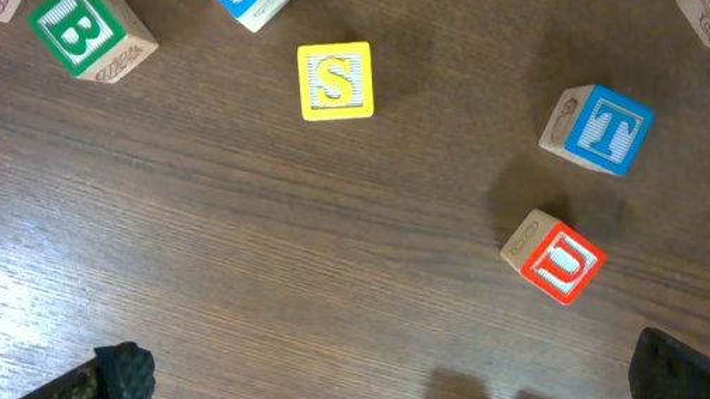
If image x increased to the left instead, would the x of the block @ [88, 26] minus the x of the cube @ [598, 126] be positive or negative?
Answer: Positive.
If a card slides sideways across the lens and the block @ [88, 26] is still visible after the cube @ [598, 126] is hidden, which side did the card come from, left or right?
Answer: Right.
